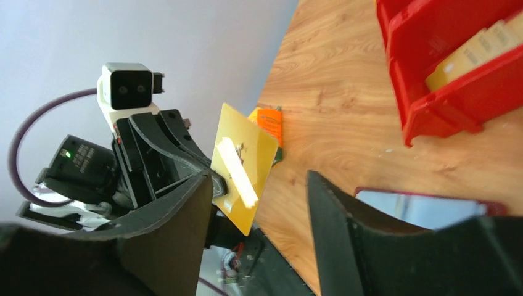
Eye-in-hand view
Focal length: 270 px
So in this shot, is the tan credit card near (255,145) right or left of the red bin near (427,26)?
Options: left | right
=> left
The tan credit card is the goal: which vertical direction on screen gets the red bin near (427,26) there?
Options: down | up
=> down
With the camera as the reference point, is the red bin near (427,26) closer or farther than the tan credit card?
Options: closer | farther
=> farther
